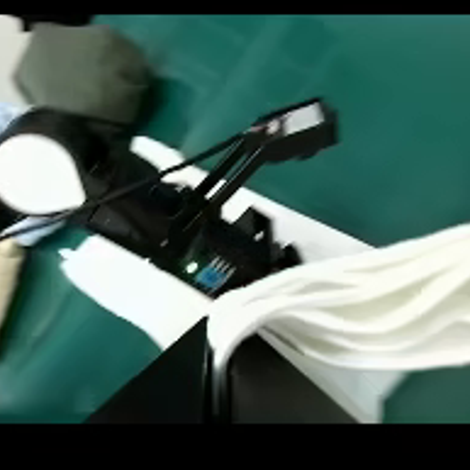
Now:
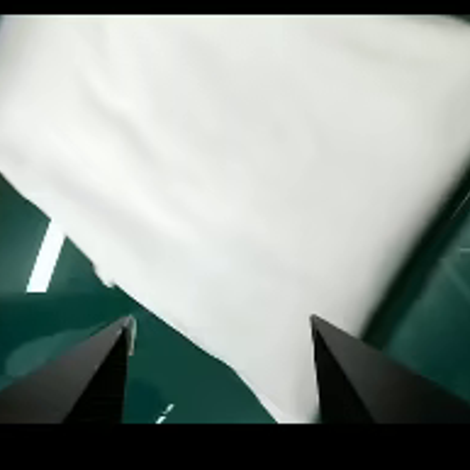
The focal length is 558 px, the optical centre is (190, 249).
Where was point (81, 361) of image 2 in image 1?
on the gripper
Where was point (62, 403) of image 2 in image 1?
on the gripper
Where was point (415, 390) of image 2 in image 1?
on the gripper
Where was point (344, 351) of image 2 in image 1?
on the gripper
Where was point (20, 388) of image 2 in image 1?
on the gripper
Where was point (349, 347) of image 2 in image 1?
on the gripper
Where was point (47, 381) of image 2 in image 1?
on the gripper
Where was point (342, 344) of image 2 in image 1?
on the gripper
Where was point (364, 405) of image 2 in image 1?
on the gripper
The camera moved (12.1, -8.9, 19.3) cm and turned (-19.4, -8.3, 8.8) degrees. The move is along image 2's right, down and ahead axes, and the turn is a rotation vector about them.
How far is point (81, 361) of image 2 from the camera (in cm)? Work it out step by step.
Same point in image 1: it moves with the camera, so can't triangulate
Estimated depth ≈ 13.2 cm
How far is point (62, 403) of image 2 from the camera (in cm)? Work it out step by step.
Same point in image 1: it moves with the camera, so can't triangulate
Estimated depth ≈ 11.3 cm
